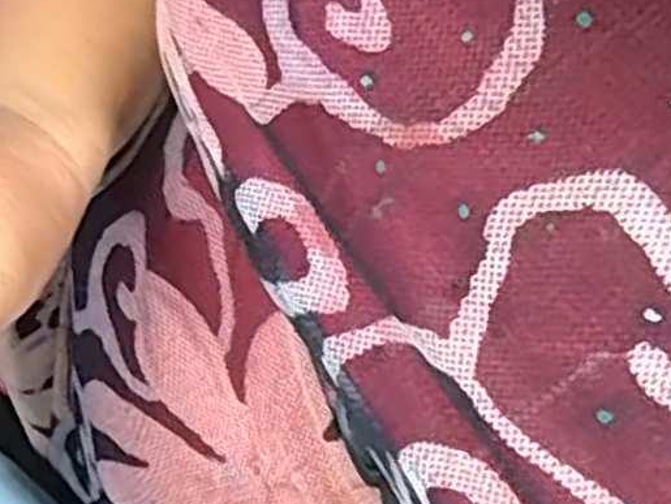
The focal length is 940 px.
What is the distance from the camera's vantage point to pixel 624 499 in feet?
0.604

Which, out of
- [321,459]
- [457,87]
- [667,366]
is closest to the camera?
[667,366]

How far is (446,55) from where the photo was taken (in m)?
0.199

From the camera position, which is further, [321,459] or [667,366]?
[321,459]

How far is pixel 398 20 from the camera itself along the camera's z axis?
0.663ft

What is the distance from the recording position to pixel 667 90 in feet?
0.591

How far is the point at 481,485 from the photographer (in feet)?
0.662

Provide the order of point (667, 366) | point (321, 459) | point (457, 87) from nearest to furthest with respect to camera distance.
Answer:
point (667, 366) → point (457, 87) → point (321, 459)

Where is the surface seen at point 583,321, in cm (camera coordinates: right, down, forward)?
(4.4, 1.2, 18.2)

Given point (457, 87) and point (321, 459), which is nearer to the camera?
point (457, 87)

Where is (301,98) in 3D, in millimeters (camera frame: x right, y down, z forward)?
(-8, -36, 217)

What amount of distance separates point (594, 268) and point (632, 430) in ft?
0.095

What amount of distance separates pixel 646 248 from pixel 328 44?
0.253 ft

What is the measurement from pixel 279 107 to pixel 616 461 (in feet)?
0.341

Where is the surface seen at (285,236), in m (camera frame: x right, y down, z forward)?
(-0.012, -0.004, 0.229)

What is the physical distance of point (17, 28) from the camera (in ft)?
0.891

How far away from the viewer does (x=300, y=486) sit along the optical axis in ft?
0.943

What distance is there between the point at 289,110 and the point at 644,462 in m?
0.104

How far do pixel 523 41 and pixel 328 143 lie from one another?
0.048 m

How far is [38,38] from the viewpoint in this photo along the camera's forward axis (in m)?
0.267

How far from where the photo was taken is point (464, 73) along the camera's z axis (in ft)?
0.645

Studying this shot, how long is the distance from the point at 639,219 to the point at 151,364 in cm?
18.1
